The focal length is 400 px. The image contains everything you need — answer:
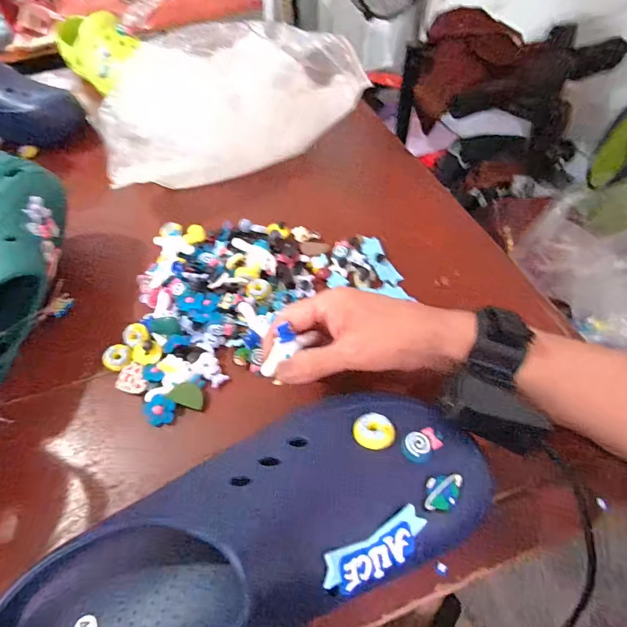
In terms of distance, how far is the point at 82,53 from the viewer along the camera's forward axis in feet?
2.163

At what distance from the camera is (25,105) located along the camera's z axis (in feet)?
1.846

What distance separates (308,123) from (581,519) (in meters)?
0.475

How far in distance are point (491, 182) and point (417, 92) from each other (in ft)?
1.109

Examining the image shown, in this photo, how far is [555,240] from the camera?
0.673 metres

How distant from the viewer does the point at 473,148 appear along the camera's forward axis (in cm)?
131.9

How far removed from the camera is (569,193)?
64.8 cm

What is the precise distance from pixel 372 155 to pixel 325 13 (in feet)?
6.979

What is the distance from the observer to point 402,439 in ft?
0.799

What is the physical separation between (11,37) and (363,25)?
1657 millimetres

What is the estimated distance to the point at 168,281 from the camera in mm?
399

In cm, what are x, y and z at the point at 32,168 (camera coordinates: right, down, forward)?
(-27.5, -14.3, 38.8)

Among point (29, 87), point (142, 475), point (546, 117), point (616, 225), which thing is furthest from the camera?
point (546, 117)

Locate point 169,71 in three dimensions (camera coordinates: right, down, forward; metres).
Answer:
(-0.164, -0.275, 0.450)

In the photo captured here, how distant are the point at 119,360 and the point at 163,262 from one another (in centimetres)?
11.6

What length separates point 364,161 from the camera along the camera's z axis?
19.87 inches

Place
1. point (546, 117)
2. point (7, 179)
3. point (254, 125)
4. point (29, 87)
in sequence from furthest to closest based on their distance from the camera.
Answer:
1. point (546, 117)
2. point (29, 87)
3. point (254, 125)
4. point (7, 179)

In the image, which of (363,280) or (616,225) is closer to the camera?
(363,280)

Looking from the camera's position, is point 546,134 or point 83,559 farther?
point 546,134

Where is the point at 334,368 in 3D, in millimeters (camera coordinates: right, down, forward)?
(14, 38, 270)

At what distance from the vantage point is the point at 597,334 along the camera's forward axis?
27.50 inches

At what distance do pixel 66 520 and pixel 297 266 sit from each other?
28.6cm

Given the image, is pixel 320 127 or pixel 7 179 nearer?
pixel 7 179
